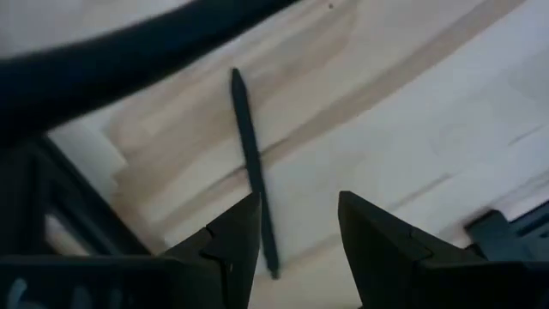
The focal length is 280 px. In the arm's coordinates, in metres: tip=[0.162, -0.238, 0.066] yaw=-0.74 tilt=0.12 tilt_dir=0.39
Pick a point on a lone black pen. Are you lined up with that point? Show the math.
Lone black pen: at (253, 172)
Where the gripper would land: (286, 156)
Error right in the image: about -0.022 m
Error up in the image: about -0.010 m
Image right, in the arm's axes = (cos(yaw), sin(yaw)) = (cos(-0.74), sin(-0.74)) = (0.738, -0.674)
Image up, in the arm's axes = (-sin(yaw), cos(yaw)) = (0.674, 0.738)
Move = error right * image right + error up * image up = -0.022 * (0.738, -0.674) + (-0.010) * (0.674, 0.738) = (-0.023, 0.007) m
Goal = tip + move = (0.162, -0.238) + (-0.023, 0.007) = (0.139, -0.231) m
Length of the move = sqrt((-0.023)^2 + 0.007^2) = 0.024 m
Lined up (within 0.02 m)? 0.024 >= 0.02, so no
